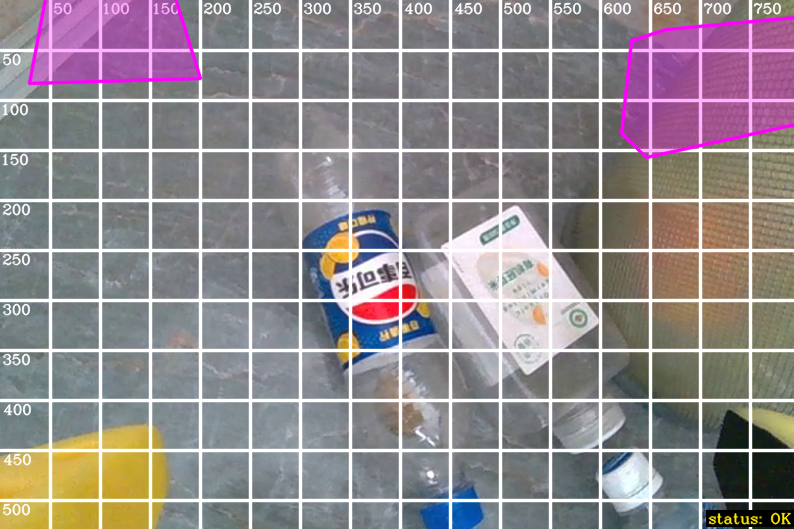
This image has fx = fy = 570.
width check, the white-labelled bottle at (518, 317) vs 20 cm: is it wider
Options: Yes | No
No
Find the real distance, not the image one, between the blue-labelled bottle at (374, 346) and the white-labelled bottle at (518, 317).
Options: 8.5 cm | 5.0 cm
8.5 cm
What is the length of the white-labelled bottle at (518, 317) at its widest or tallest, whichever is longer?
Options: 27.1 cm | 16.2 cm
16.2 cm
